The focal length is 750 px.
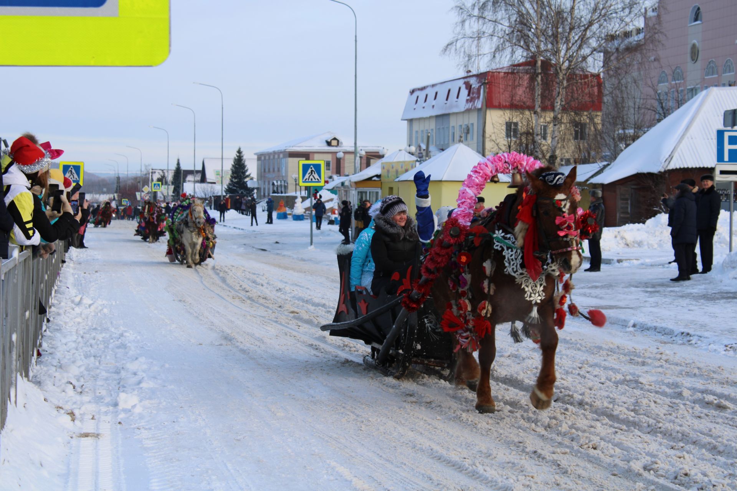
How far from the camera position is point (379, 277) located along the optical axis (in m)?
7.32

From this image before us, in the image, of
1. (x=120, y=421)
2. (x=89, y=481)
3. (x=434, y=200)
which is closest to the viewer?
(x=89, y=481)

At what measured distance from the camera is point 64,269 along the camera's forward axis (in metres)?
17.1

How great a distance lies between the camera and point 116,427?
18.3 ft

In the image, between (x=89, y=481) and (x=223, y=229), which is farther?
(x=223, y=229)

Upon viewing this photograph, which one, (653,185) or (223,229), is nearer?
(653,185)

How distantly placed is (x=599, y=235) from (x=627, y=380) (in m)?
9.83

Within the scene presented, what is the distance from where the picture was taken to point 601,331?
979 centimetres

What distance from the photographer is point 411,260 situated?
7281mm

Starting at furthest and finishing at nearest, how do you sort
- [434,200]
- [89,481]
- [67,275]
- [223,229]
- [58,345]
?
[223,229] > [434,200] > [67,275] > [58,345] > [89,481]

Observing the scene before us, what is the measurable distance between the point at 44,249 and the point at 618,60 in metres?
27.6

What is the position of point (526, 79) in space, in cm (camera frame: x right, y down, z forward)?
(669, -705, 3169)

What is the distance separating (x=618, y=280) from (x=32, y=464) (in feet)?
39.5

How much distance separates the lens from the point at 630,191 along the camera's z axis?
30.2 metres

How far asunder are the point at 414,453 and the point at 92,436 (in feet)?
7.56

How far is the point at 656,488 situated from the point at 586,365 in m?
3.30

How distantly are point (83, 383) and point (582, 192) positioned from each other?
19.5 metres

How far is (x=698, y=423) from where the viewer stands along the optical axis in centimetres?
548

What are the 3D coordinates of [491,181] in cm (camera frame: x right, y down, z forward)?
(110, -58, 668)

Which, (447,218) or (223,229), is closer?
(447,218)

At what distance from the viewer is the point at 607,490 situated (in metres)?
4.32

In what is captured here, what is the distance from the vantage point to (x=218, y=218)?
187ft

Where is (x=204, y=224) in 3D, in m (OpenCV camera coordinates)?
(-4.09, -0.51, 18.61)
